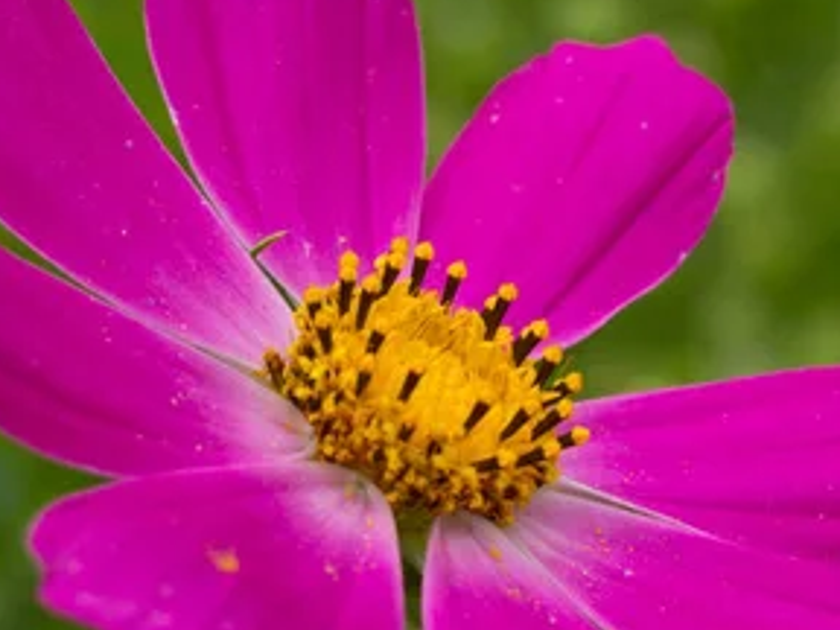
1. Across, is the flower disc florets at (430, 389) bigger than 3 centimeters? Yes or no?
no
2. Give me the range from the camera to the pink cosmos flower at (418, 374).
I'd say 20 centimeters.
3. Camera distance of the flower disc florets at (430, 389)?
It's 20 centimeters away.
